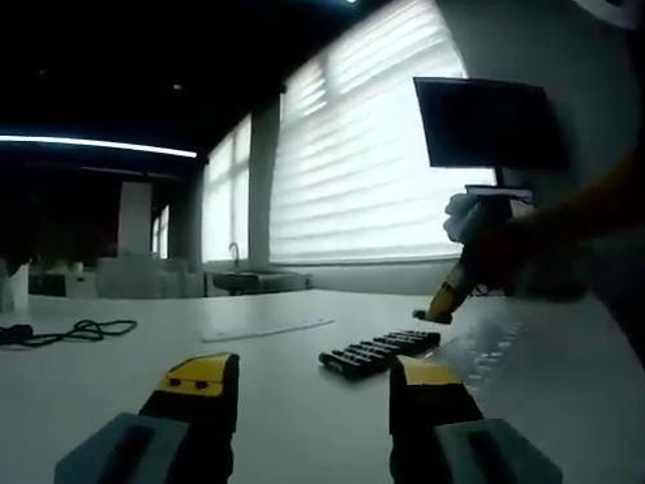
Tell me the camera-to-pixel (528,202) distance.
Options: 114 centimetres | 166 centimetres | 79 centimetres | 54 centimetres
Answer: 79 centimetres
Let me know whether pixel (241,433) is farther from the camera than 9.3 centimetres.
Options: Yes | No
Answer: Yes
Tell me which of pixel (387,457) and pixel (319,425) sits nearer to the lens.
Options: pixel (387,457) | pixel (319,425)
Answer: pixel (387,457)
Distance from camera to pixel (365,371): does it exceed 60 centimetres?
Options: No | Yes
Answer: No
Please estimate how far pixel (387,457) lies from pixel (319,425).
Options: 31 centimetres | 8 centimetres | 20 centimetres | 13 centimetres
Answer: 8 centimetres
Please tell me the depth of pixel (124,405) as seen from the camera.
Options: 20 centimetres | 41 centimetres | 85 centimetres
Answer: 20 centimetres
